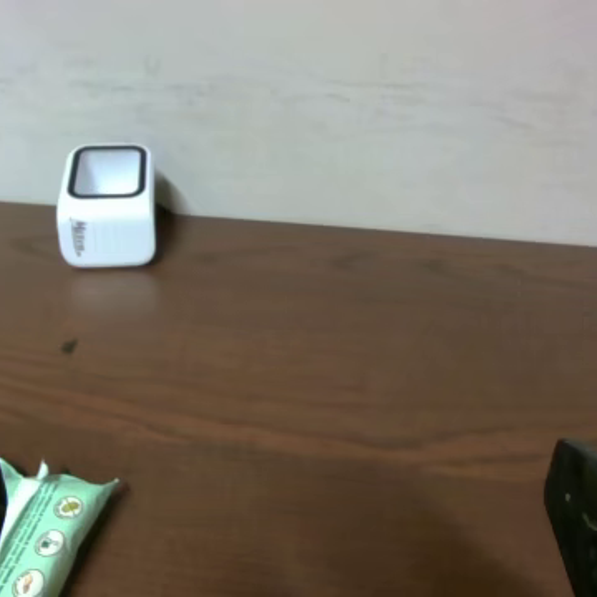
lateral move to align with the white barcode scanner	5.8in to the left
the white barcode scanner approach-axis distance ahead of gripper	15.9in
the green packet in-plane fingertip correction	4.0in to the left, then 4.9in down
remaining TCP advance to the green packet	4.7in
